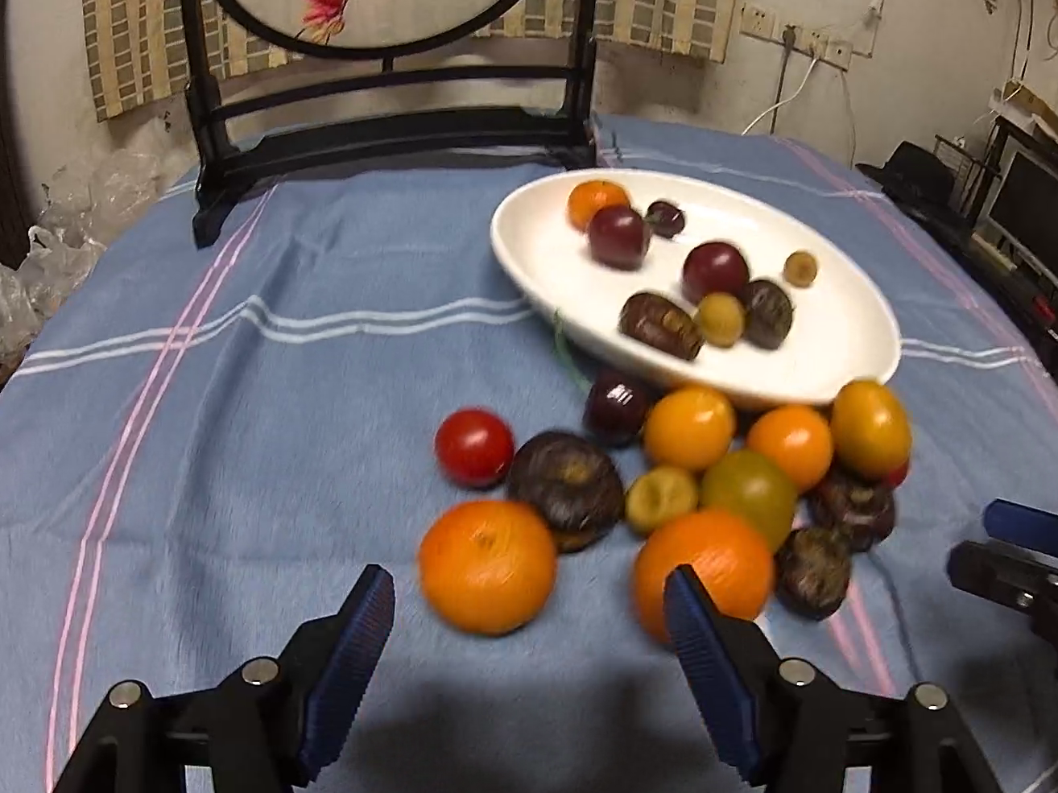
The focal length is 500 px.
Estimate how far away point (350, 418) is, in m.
0.21
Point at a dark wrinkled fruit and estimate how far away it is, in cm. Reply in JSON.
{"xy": [651, 319], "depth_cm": 21.0}
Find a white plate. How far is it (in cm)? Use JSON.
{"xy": [844, 336], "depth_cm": 26.0}
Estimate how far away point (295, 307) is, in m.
0.26
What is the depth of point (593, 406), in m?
0.19
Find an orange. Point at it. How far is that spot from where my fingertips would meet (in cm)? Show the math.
Where the fingertips would meet: pixel (526, 579), depth ≈ 13.1 cm
Orange: pixel (485, 562), depth ≈ 13.7 cm
Forward = object depth - fingertip depth = 13.7 - 13.1 = 0.6 cm
Right of the fingertips ≈ -1.1 cm
Down from the fingertips ≈ -0.3 cm
Total distance = √(forward² + right² + down²) = √(0.6² + (-1.1)² + (-0.3)²) = 1.3 cm
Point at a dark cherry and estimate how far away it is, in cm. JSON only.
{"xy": [620, 231], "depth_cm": 26.1}
